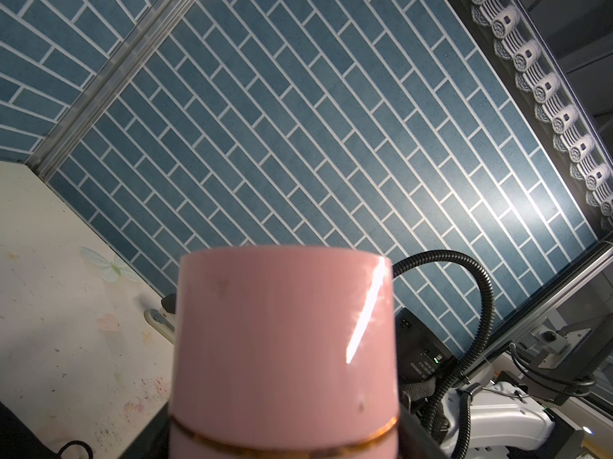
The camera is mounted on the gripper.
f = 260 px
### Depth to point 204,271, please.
Approx. 0.060 m

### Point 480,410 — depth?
Approx. 0.318 m

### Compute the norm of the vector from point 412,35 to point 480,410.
Approx. 0.640 m

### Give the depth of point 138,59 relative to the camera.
Approx. 0.520 m

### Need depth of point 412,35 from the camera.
Approx. 0.587 m

